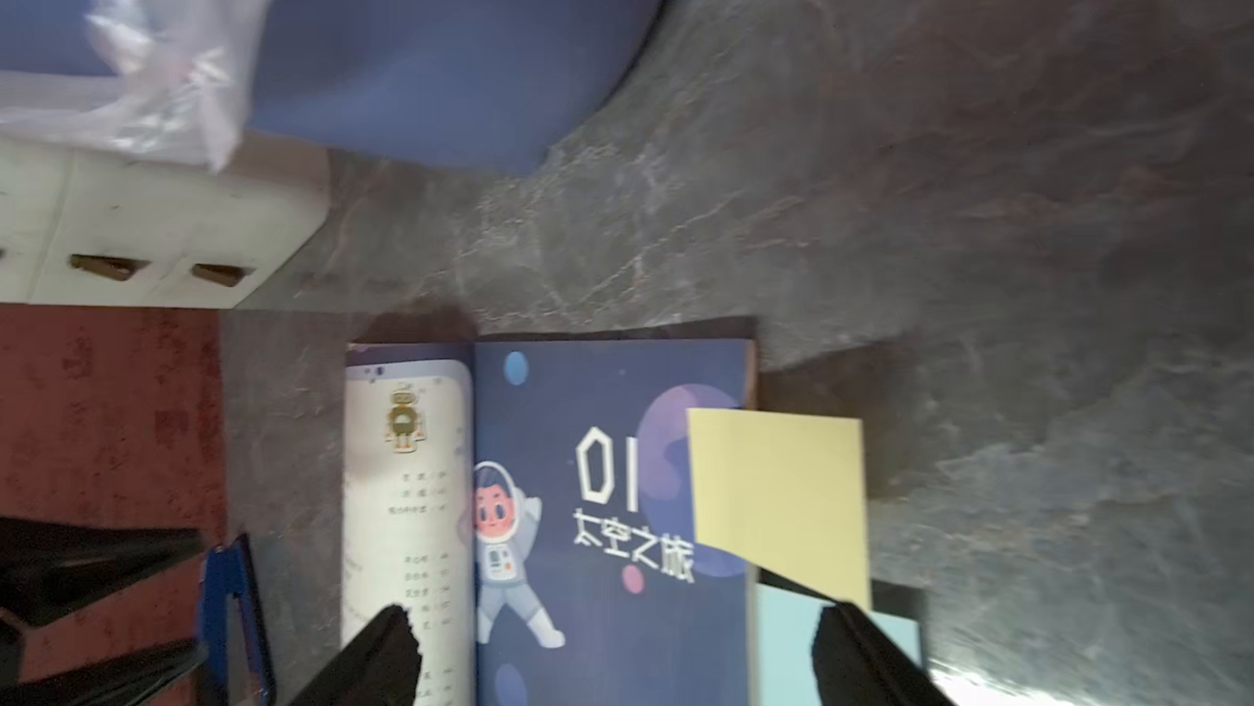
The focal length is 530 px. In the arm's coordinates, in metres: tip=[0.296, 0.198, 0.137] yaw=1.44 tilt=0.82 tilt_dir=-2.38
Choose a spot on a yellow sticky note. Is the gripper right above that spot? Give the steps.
Yellow sticky note: pixel (779, 469)
Spot straight below the gripper: (814, 504)
Gap right in the picture ≈ -0.014 m
Gap up in the picture ≈ 0.008 m
Picture right, in the arm's axes = (cos(yaw), sin(yaw)) = (cos(1.44), sin(1.44)) = (0.130, 0.991)
Picture up, in the arm's axes = (-sin(yaw), cos(yaw)) = (-0.991, 0.130)
Move = gap right × picture right + gap up × picture up = -0.014 × (0.130, 0.991) + 0.008 × (-0.991, 0.130) = (-0.010, -0.013) m
New position = tip + move = (0.296, 0.198) + (-0.010, -0.013) = (0.286, 0.185) m
Length of the move = √((-0.010)² + (-0.013)²) = 0.016 m
Lined up (within 0.02 m)? 0.016 < 0.02, so yes
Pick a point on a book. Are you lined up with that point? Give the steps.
Book: pixel (517, 479)
Spot straight below the gripper: (814, 504)
Gap right in the picture ≈ -0.170 m
Gap up in the picture ≈ -0.021 m (measured in the arm's xy plane; from this camera angle, the point appears above the landing spot)
Picture right, in the arm's axes = (cos(yaw), sin(yaw)) = (cos(1.44), sin(1.44)) = (0.130, 0.991)
Picture up, in the arm's axes = (-sin(yaw), cos(yaw)) = (-0.991, 0.130)
Move = gap right × picture right + gap up × picture up = -0.170 × (0.130, 0.991) + (-0.021) × (-0.991, 0.130) = (-0.001, -0.171) m
New position = tip + move = (0.296, 0.198) + (-0.001, -0.171) = (0.295, 0.027) m
Length of the move = √((-0.001)² + (-0.171)²) = 0.171 m
Lined up (within 0.02 m)? 0.171 ≥ 0.02, so no
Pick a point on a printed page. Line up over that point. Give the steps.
Printed page: pixel (407, 439)
Spot straight below the gripper: (814, 504)
Gap right in the picture ≈ -0.225 m
Gap up in the picture ≈ -0.003 m
Picture right, in the arm's axes = (cos(yaw), sin(yaw)) = (cos(1.44), sin(1.44)) = (0.130, 0.991)
Picture up, in the arm's axes = (-sin(yaw), cos(yaw)) = (-0.991, 0.130)
Move = gap right × picture right + gap up × picture up = -0.225 × (0.130, 0.991) + (-0.003) × (-0.991, 0.130) = (-0.026, -0.223) m
New position = tip + move = (0.296, 0.198) + (-0.026, -0.223) = (0.270, -0.025) m
Length of the move = √((-0.026)² + (-0.223)²) = 0.225 m
Already lined up (within 0.02 m)? 0.225 ≥ 0.02, so no
